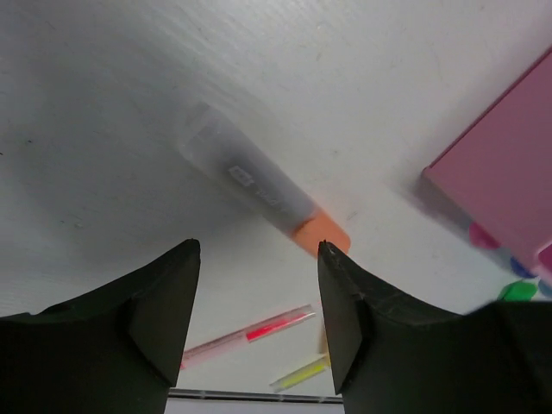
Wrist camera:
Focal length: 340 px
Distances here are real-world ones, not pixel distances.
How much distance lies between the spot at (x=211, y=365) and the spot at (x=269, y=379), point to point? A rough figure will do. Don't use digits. Eight centimetres.
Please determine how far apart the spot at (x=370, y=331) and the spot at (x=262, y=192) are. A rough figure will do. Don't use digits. Ten centimetres.
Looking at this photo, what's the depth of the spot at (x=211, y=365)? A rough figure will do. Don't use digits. Twenty-seven centimetres.
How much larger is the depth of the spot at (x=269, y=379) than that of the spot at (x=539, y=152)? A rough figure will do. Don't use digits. Sixteen centimetres.
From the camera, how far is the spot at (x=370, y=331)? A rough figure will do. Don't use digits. Seven centimetres.
